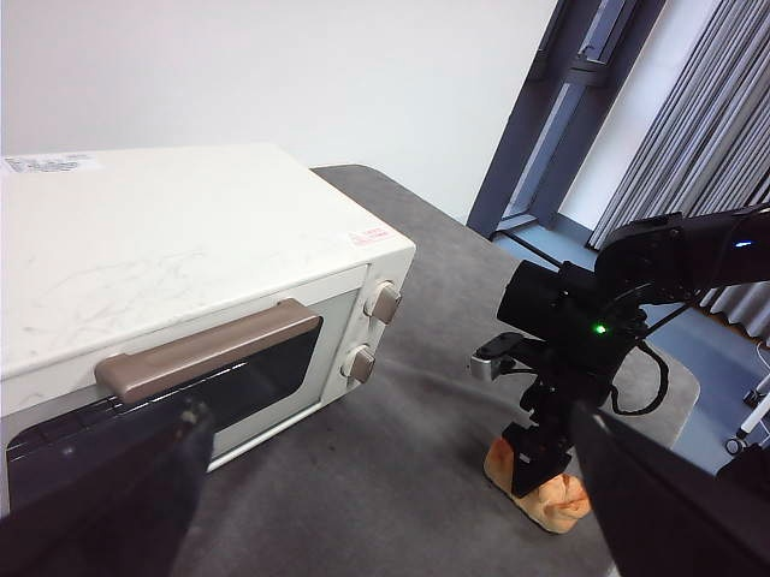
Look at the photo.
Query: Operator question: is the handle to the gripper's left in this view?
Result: yep
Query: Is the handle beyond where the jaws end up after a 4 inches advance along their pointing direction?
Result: yep
